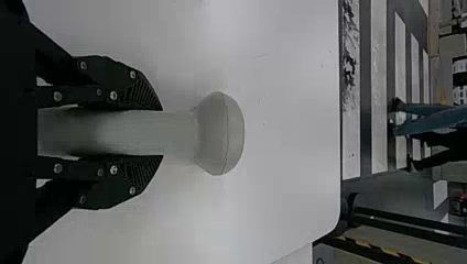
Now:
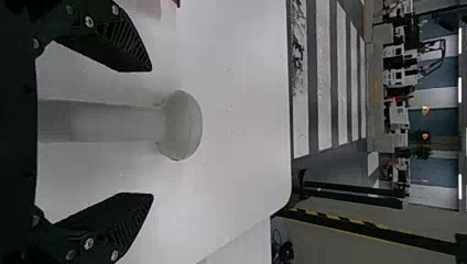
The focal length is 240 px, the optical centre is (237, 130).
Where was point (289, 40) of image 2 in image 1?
[340, 52]
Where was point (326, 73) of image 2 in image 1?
[382, 88]
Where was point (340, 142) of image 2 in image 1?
[398, 166]
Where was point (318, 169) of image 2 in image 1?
[371, 195]
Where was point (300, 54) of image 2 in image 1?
[351, 68]
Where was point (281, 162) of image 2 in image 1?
[328, 177]
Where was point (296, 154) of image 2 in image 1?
[345, 175]
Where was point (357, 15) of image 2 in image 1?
[419, 28]
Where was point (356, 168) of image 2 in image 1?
[418, 198]
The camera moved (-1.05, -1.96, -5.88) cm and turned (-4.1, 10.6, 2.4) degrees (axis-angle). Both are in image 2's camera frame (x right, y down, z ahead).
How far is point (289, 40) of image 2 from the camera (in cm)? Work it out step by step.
In image 1: (340, 52)
Lens distortion: small
With the camera's turn undone = (340, 52) rotated by (4.1, -10.6, -2.4) degrees = (289, 34)
Disparity in y = 34 − 40 = -6 px, too small to triangulate
Depth ≈ 230.1 cm
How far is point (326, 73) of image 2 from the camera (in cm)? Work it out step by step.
In image 1: (382, 88)
Lens distortion: small
With the camera's turn undone = (382, 88) rotated by (4.1, -10.6, -2.4) degrees = (327, 70)
Disparity in y = 70 − 73 = -3 px, too small to triangulate
Depth ≈ 322.9 cm
